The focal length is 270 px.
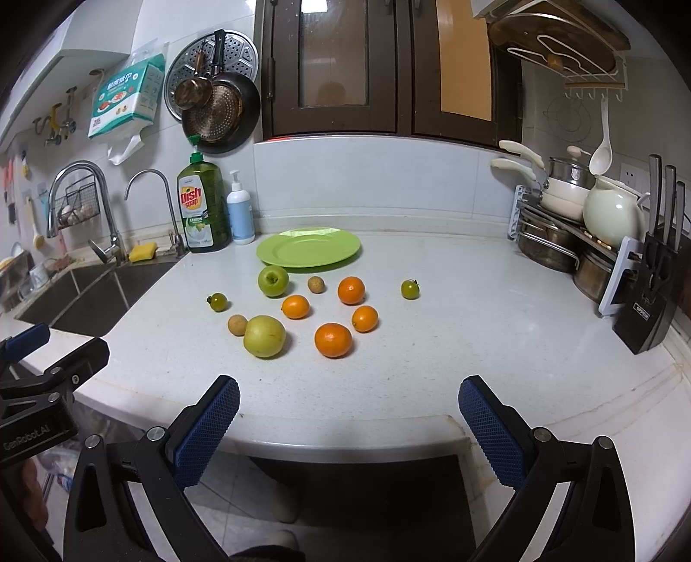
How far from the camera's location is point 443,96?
0.555 m

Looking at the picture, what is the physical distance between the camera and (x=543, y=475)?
45 millimetres

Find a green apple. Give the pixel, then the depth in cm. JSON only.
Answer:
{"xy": [273, 280], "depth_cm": 40.1}

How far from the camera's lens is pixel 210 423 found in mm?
79

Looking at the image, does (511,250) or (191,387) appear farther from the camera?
(511,250)

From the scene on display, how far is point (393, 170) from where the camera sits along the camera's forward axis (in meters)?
0.617

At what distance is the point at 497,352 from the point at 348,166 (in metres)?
0.540

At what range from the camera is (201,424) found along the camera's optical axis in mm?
73

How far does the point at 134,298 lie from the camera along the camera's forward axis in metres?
0.444

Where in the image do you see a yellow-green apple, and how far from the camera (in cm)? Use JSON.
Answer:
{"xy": [264, 336], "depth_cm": 28.3}

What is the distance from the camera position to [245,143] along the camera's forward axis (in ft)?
1.865

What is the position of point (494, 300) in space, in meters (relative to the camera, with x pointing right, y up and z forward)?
(0.248, -0.005, 0.407)

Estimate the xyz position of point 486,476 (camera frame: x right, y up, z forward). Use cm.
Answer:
(12.1, -15.8, 17.3)

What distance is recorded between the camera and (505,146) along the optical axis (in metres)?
0.509

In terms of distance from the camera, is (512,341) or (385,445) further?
(512,341)

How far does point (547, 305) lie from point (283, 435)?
47.4 centimetres

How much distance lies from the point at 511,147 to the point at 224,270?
2.423ft

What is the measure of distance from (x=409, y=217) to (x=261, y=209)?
0.397 m

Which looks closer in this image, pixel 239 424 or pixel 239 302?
pixel 239 424

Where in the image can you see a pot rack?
[574,228]

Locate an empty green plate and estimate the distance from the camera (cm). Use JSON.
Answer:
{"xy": [309, 247], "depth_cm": 58.4}
